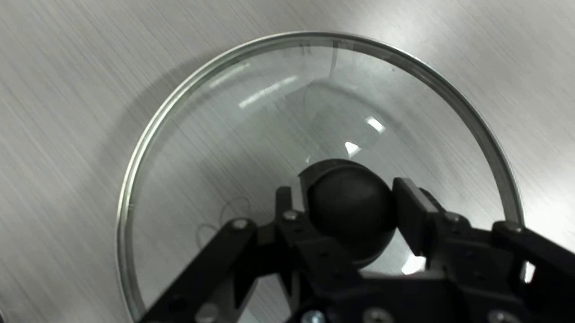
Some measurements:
- What's the distance to the spot at pixel (x=560, y=91) from the camera position in centimetres?
= 27.9
- Guess how far the knob seen at (x=351, y=202) is from the lens. In centimetres, please.
= 14.8
- Please compare the spot at pixel (x=469, y=227) and the spot at pixel (x=353, y=267) and say which is nearer to the camera.
= spot at pixel (x=353, y=267)
- How far apart are the spot at pixel (x=422, y=208) and the knob seen at (x=351, y=202) in real space, point to point in centimetres?
= 3.0
